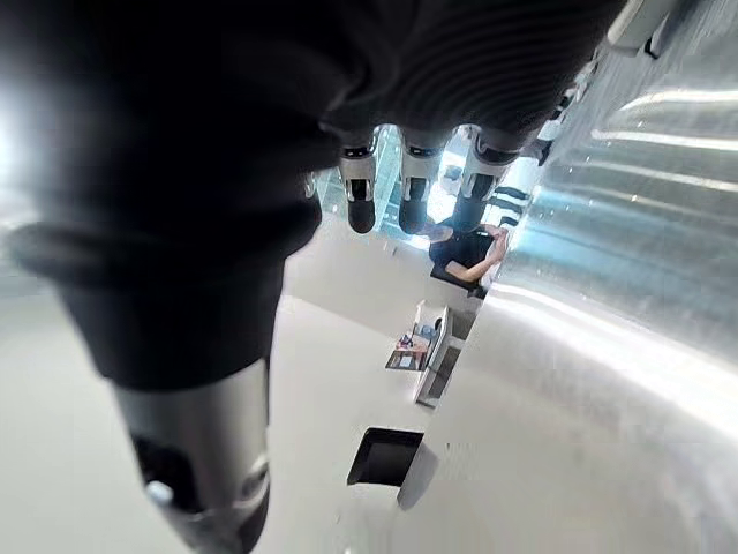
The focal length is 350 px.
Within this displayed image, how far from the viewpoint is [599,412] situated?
0.17 metres

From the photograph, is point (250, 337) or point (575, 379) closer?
point (250, 337)

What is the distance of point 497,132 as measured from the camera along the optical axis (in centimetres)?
10.2

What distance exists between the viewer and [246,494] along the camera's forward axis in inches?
2.71

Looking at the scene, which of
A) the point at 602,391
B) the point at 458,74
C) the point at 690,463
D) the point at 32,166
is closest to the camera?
the point at 32,166

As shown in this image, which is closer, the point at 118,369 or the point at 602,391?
the point at 118,369

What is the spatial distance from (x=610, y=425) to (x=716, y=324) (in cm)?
6.1

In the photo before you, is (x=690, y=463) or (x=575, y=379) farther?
(x=575, y=379)

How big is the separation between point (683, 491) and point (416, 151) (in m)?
0.15

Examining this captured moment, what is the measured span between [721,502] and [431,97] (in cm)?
14.5

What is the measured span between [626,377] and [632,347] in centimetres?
1.7

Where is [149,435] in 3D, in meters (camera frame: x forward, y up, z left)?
(0.064, -0.027, 0.038)

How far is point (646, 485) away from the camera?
0.13 metres

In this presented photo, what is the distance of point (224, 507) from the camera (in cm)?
6.7

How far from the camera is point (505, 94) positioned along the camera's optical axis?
80 millimetres

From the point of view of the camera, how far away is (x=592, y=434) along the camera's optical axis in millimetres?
171

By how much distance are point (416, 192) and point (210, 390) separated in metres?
0.15

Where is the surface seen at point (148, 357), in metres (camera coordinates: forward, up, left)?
(0.060, -0.011, 0.036)

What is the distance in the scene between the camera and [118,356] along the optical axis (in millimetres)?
61

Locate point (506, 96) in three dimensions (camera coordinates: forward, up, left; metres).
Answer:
(0.081, 0.045, -0.034)

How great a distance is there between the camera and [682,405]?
0.425 ft

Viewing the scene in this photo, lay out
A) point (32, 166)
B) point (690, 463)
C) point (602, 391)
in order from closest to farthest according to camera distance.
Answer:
point (32, 166), point (690, 463), point (602, 391)

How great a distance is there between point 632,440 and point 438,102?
156 mm
